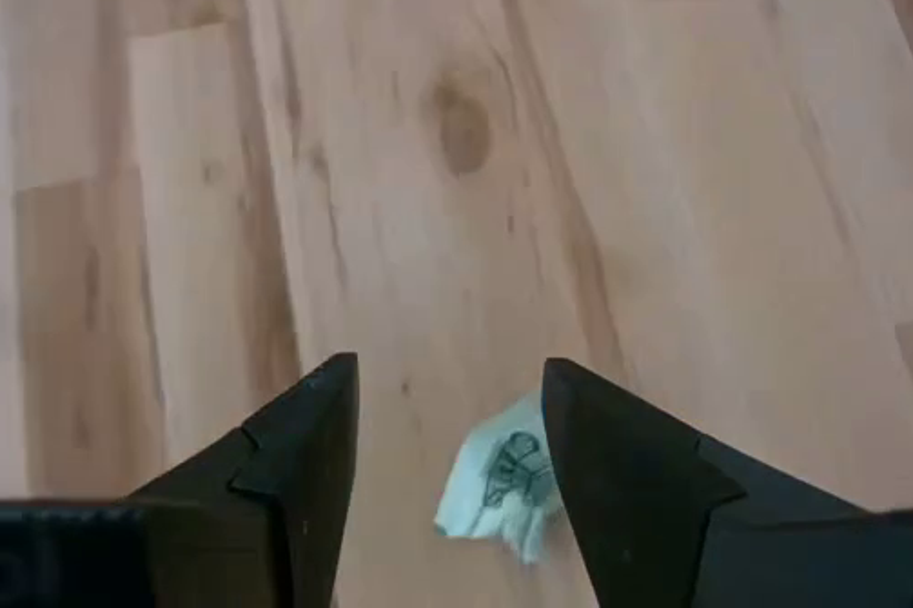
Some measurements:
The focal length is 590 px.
The Euclidean distance from the gripper fingertips to the crumpled green-and-white sachet located at 501,494 is 7.9 cm.
